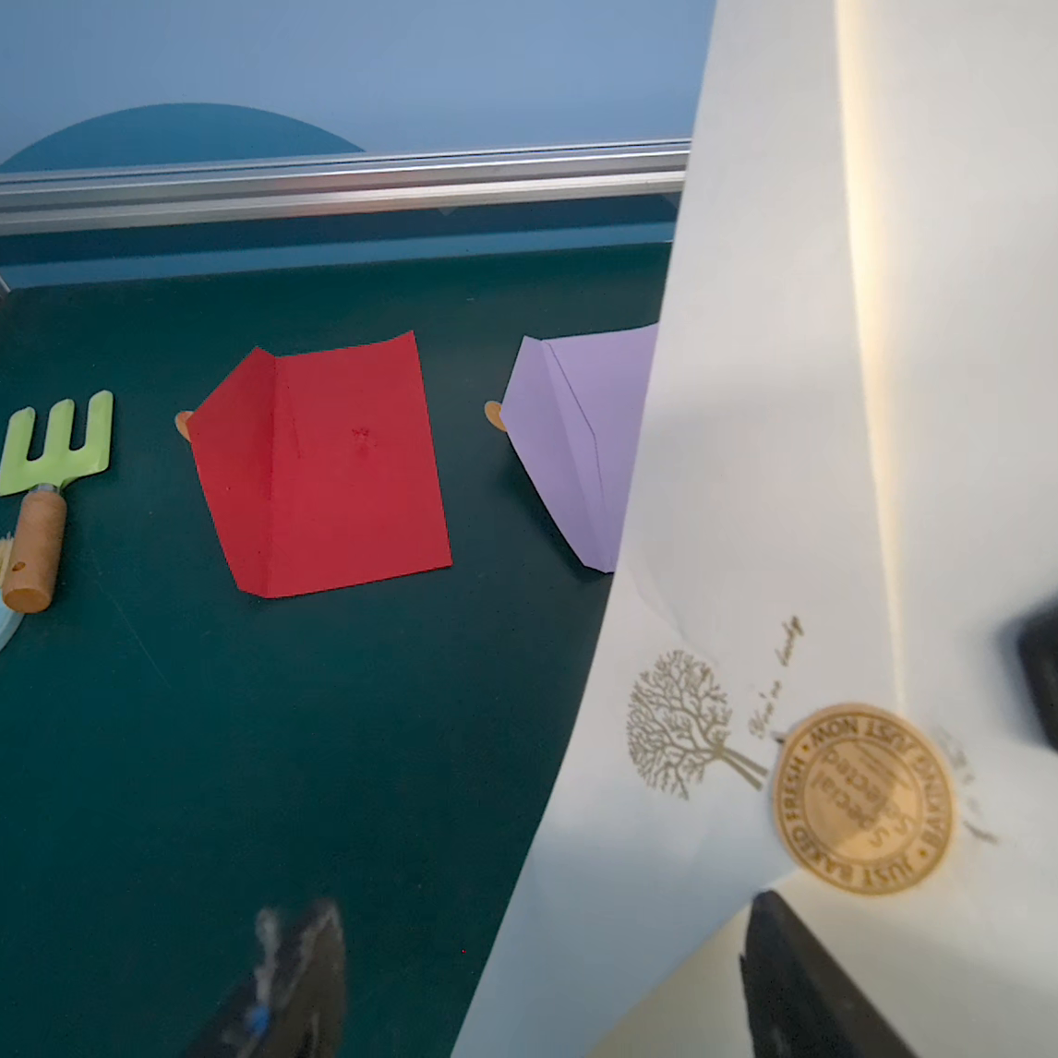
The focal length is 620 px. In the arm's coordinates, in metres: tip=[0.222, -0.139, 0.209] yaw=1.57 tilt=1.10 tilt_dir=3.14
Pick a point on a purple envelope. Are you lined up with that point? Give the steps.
Purple envelope: pixel (576, 390)
Where the gripper would land if lowered vertically: (536, 990)
Error right in the picture: about 0.027 m
Error up in the picture: about 0.341 m
Picture right, in the arm's axes = (cos(yaw), sin(yaw)) = (cos(1.57), sin(1.57)) = (0.001, 1.000)
Picture up, in the arm's axes = (-sin(yaw), cos(yaw)) = (-1.000, 0.001)
Move = error right * picture right + error up * picture up = 0.027 * (0.001, 1.000) + 0.341 * (-1.000, 0.001) = (-0.341, 0.027) m
New position = tip + move = (0.222, -0.139) + (-0.341, 0.027) = (-0.119, -0.112) m
Length of the move = sqrt((-0.341)^2 + 0.027^2) = 0.342 m
Lined up (within 0.02 m)? 0.342 >= 0.02, so no
